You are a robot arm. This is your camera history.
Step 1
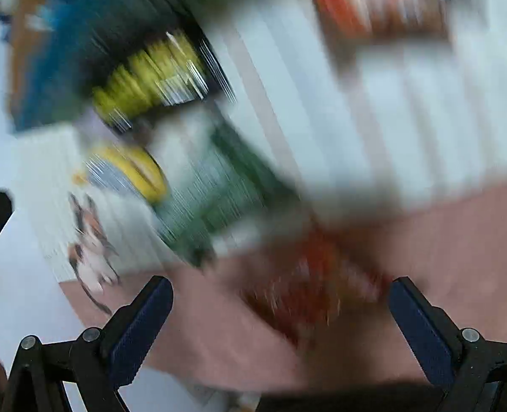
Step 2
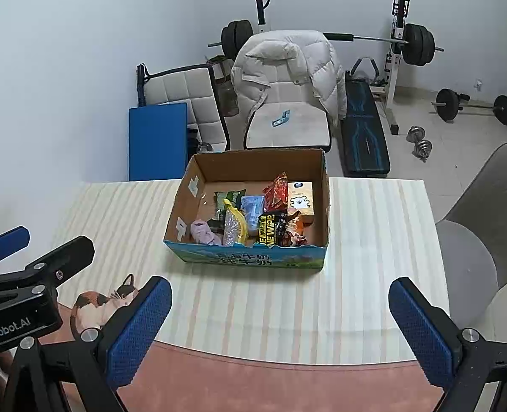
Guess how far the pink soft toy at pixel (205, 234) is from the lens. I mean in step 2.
57.6 centimeters
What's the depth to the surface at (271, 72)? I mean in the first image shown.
19.9 centimeters
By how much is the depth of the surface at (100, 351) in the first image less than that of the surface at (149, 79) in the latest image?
107.9 centimeters
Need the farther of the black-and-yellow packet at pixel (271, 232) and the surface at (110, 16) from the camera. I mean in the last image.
the surface at (110, 16)
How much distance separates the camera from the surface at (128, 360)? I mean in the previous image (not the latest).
6.9 centimeters
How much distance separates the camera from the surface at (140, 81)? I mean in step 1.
19.8 centimeters
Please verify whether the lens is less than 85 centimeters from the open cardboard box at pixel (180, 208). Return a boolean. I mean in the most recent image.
true
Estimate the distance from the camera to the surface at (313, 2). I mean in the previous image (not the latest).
16.3 centimeters
